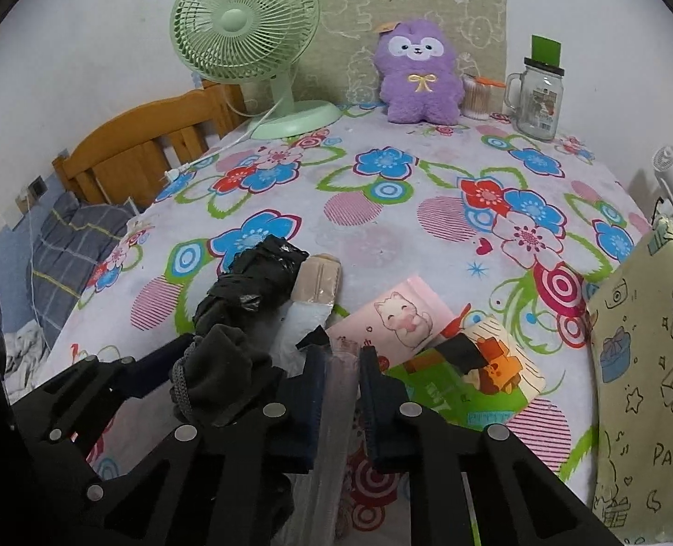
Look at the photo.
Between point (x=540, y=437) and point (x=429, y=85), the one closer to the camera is point (x=540, y=437).
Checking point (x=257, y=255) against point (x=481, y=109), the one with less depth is point (x=257, y=255).
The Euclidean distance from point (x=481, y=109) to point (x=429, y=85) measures 12cm.
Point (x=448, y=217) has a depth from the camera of 23cm.
